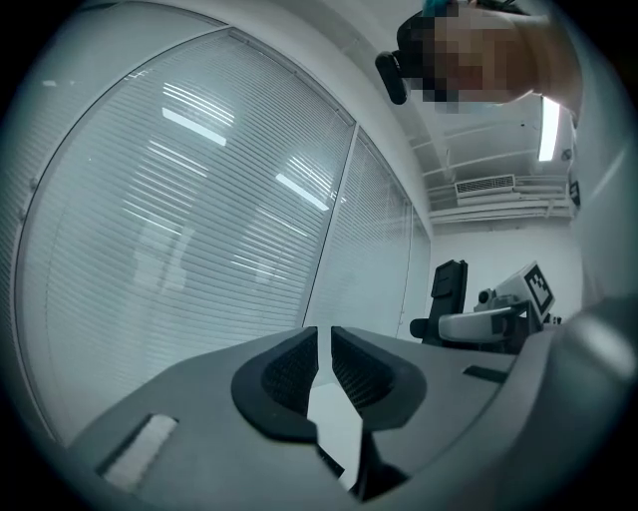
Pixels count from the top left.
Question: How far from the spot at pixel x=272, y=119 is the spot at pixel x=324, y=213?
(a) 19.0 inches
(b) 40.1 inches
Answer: a

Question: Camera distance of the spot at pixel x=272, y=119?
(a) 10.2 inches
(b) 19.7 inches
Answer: b

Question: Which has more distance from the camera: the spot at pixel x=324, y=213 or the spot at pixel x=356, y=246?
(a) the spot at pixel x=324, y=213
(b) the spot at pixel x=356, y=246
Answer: b

